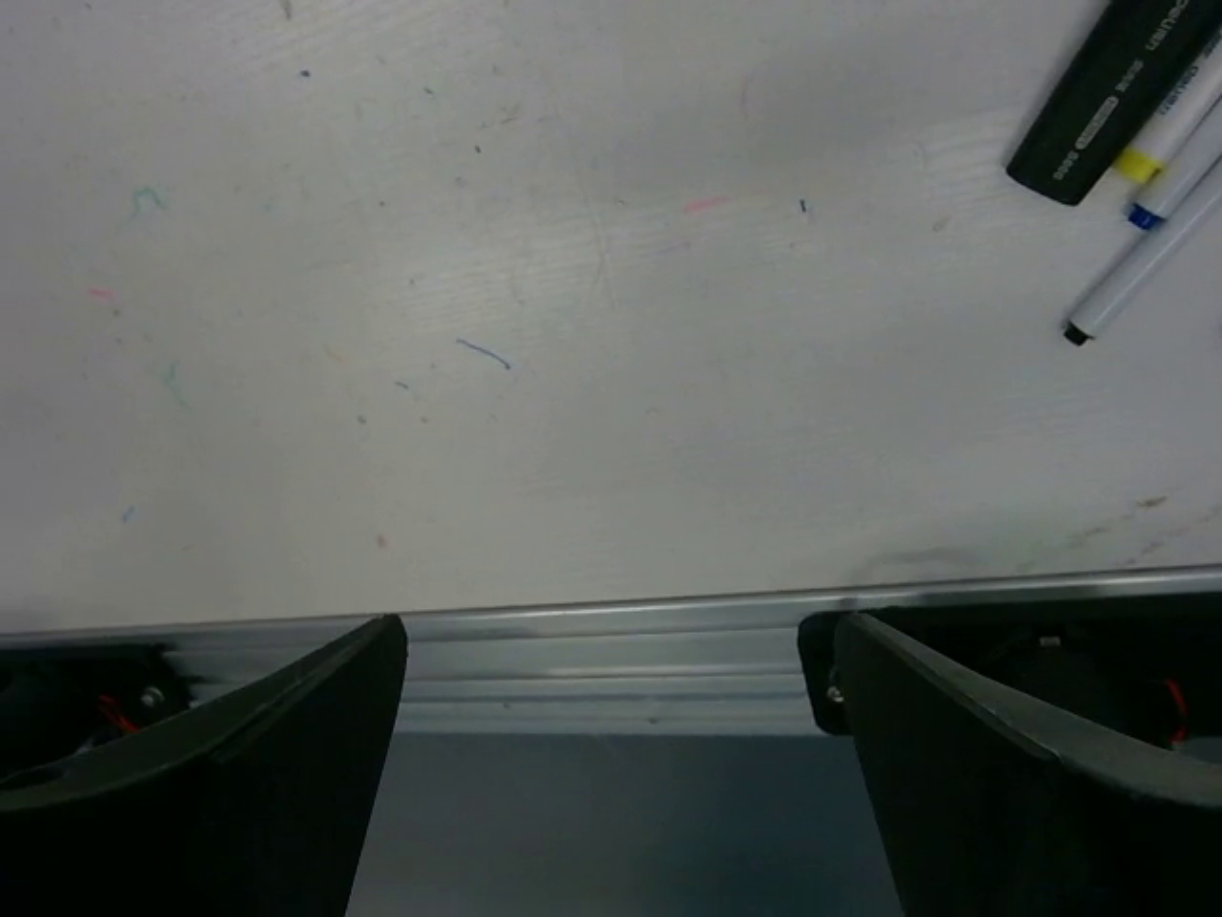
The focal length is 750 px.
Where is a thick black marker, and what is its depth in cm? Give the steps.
Pixel: (1142, 42)
Opposite edges: (1075, 56), (1150, 115)
Size in the image = √((1150 - 1075)² + (115 - 56)²) = 95 px
Real size ≈ 2.6 cm
Depth = focal length · real size / size in the image = 750 · 2.6 / 95 = 20.5 cm
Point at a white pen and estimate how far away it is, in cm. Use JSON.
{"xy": [1152, 249], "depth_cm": 22.6}
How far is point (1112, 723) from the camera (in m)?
0.27
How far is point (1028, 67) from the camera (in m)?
0.21
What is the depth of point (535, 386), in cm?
30.8
